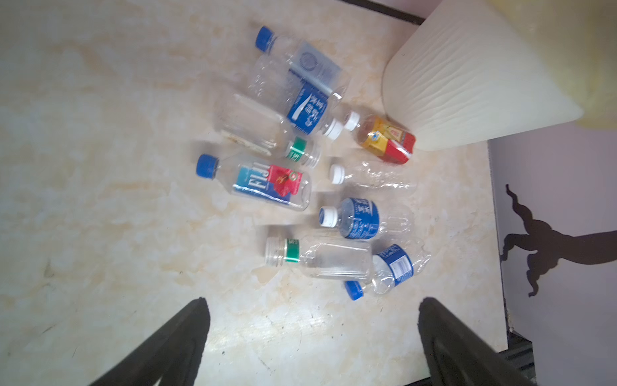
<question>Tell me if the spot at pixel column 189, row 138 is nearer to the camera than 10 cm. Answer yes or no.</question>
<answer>No.</answer>
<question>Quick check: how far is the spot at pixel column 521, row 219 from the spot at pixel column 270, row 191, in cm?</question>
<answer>63.0 cm.</answer>
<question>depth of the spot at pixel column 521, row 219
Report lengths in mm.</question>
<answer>549 mm.</answer>
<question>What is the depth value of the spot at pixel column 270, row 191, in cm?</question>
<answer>31.8 cm.</answer>
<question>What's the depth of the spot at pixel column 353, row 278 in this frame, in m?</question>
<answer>0.344 m.</answer>
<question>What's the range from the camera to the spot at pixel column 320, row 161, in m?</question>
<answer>0.403 m.</answer>
